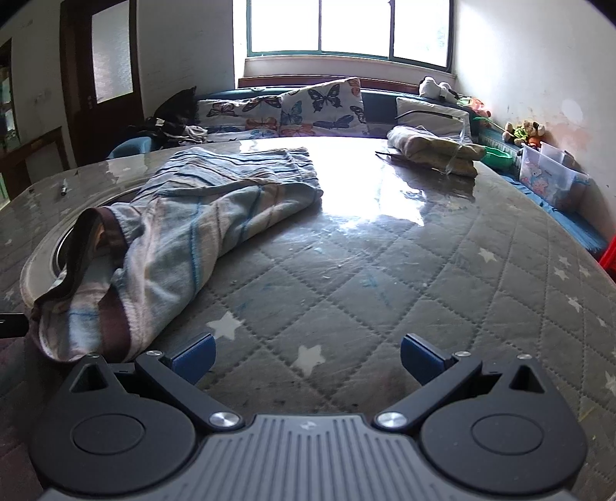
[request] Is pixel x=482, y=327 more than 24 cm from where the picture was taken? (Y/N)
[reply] N
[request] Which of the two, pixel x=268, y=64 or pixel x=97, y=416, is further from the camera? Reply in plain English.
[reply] Of the pair pixel x=268, y=64 and pixel x=97, y=416, the one farther out is pixel x=268, y=64.
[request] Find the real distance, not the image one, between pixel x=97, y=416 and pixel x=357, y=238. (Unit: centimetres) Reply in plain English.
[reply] Pixel x=97, y=416 and pixel x=357, y=238 sit about 24 cm from each other.
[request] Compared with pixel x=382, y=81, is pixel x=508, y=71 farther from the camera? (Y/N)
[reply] N
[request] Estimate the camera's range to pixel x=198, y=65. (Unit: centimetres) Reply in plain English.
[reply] The picture puts pixel x=198, y=65 at a depth of 160 cm.
